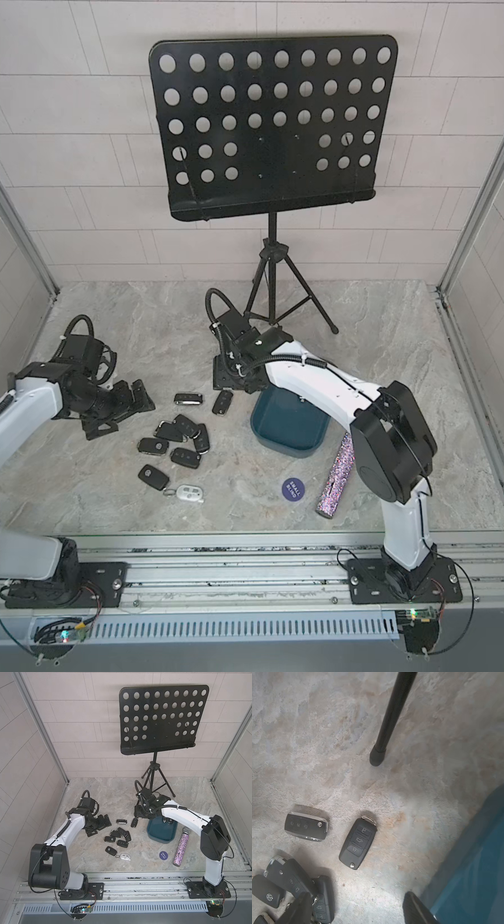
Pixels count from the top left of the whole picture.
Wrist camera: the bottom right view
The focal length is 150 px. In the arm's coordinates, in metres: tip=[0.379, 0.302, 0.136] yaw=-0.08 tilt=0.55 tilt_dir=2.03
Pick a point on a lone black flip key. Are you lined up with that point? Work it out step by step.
Lone black flip key: pixel (358, 843)
Spot straight below the gripper: (383, 849)
Gap right in the image ≈ -0.030 m
Gap up in the image ≈ 0.010 m
Image right, in the arm's axes = (cos(yaw), sin(yaw)) = (cos(-0.08), sin(-0.08)) = (0.997, -0.080)
Image up, in the arm's axes = (-sin(yaw), cos(yaw)) = (0.080, 0.997)
Move = gap right × image right + gap up × image up = -0.030 × (0.997, -0.080) + 0.010 × (0.080, 0.997) = (-0.029, 0.012) m
New position = tip + move = (0.379, 0.302) + (-0.029, 0.012) = (0.350, 0.314) m
Length of the move = √((-0.029)² + 0.012²) = 0.031 m
Lined up (within 0.02 m)? 0.031 ≥ 0.02, so no
